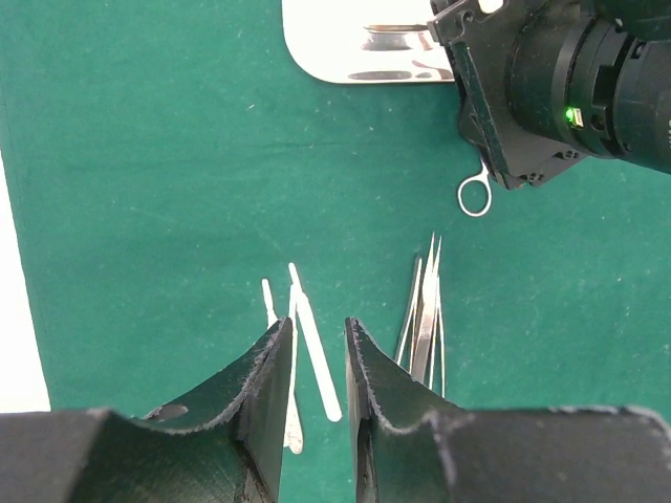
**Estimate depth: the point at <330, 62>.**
roughly 26.8 cm

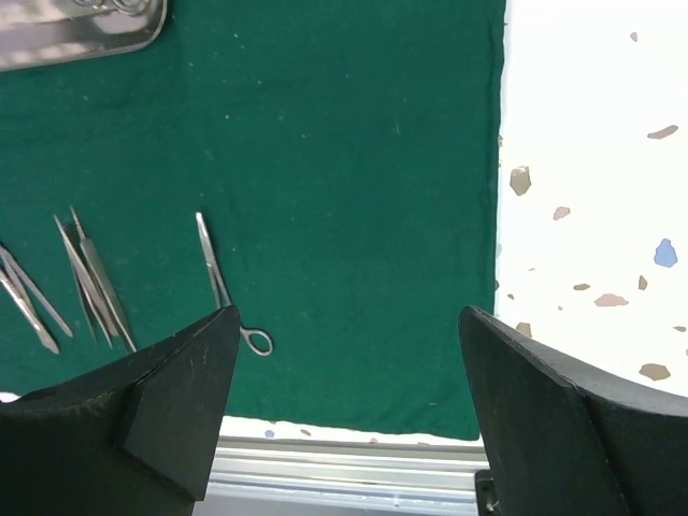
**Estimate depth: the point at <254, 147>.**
roughly 27.5 cm

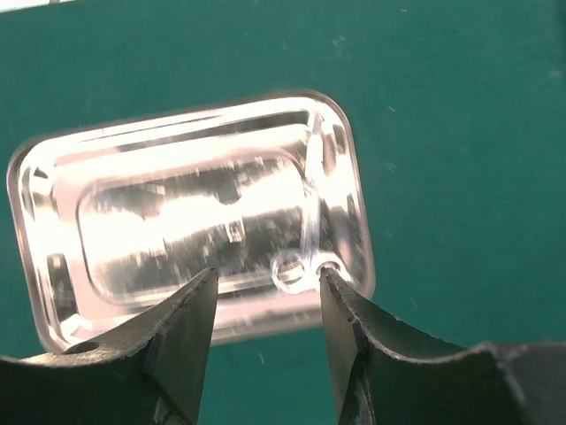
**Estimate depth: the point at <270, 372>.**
roughly 25.2 cm

